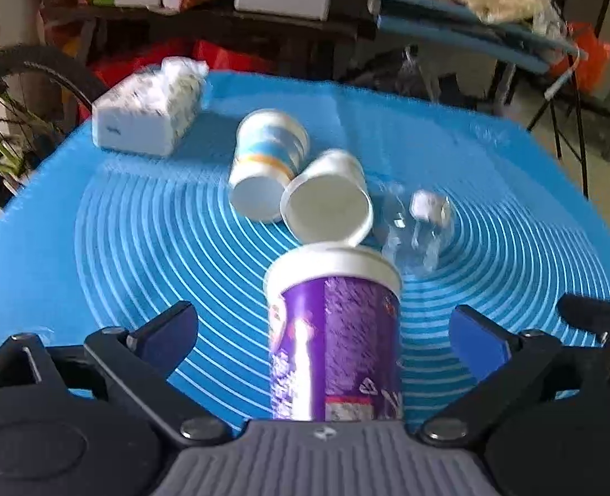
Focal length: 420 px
<question>Please tell me the depth of the purple cup seen at column 336, row 334 as seen from the camera.</question>
<answer>approximately 7.0 inches</answer>
<question>am i right that the spot at column 583, row 492 is further from camera than the spot at column 339, row 353</question>
<answer>no</answer>
<question>The spot at column 198, row 88 and the spot at column 74, row 446: which is further from the camera?</question>
<answer>the spot at column 198, row 88</answer>
<question>The spot at column 346, row 349 — depth?</question>
<answer>approximately 6.8 inches</answer>
